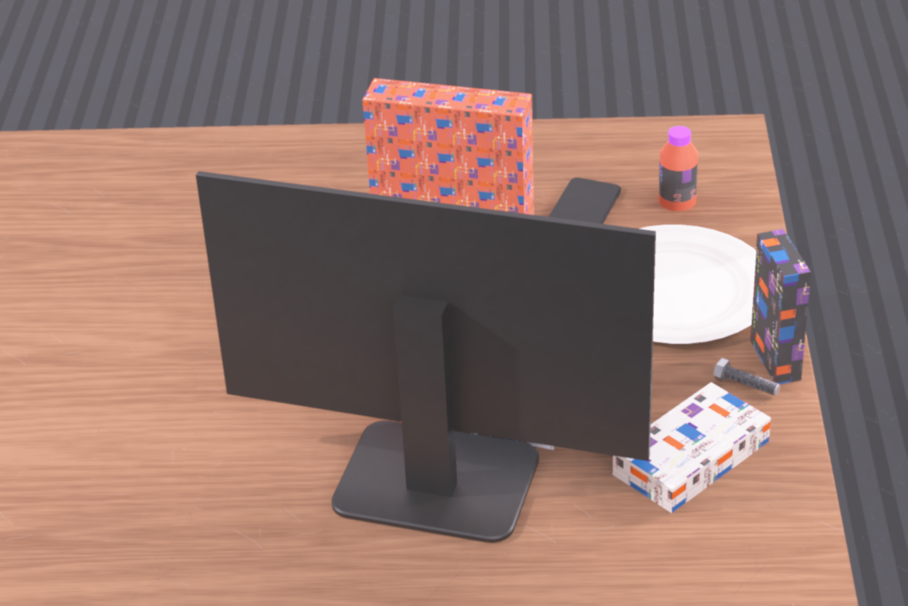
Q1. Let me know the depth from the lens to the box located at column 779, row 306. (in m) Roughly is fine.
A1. approx. 2.4m

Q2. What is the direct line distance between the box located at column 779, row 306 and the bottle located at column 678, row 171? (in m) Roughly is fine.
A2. approx. 0.4m

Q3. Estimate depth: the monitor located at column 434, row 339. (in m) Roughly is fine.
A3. approx. 2.2m

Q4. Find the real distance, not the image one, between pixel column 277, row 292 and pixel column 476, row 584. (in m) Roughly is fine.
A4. approx. 0.4m

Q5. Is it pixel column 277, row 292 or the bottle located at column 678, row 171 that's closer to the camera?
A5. pixel column 277, row 292

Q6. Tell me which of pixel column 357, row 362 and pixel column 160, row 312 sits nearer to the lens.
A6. pixel column 357, row 362

